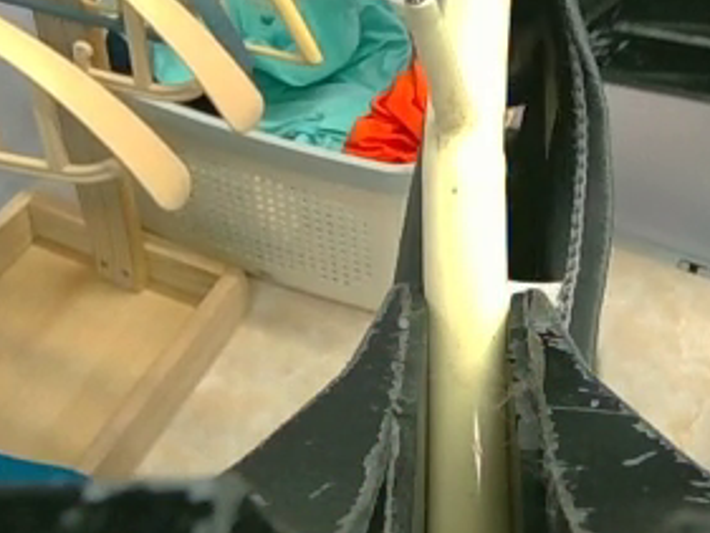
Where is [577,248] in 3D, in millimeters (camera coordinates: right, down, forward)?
(42, -3, 182)

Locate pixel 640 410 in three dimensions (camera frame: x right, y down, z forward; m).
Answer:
(0.241, 0.121, 0.819)

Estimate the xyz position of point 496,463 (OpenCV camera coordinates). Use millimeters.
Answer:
(18, 24, 124)

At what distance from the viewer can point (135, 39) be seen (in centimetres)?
48.4

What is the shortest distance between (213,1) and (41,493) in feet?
1.57

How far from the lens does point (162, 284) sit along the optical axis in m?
0.91

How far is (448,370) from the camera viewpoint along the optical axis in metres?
0.13

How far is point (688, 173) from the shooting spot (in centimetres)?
91.5

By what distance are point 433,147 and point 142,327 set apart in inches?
30.50

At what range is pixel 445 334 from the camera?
0.434 ft

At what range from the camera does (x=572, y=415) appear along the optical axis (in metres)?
0.10

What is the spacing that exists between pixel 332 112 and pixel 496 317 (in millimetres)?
780

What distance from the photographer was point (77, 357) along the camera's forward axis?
0.87m

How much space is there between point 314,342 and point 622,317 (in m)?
0.28

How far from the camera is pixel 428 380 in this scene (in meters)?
0.13

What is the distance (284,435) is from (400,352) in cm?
2.7

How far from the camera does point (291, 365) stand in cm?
86.4
